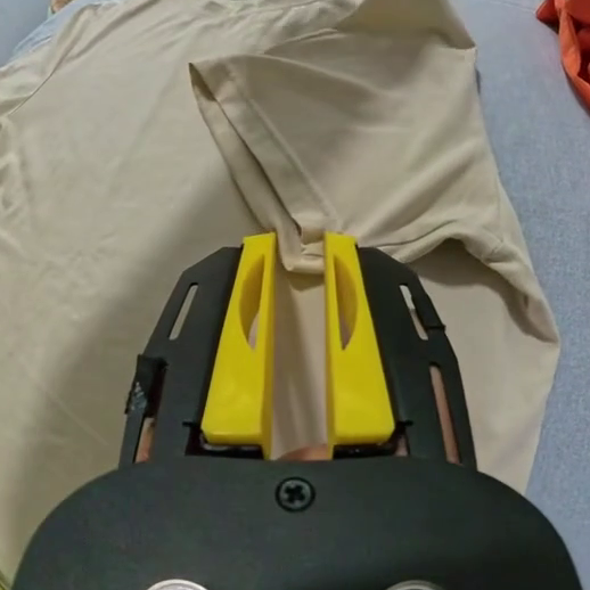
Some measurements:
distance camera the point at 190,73 10.8 in.
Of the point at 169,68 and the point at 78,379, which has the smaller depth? The point at 78,379.
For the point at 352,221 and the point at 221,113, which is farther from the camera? The point at 221,113.
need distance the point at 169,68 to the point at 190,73 1.6 in.
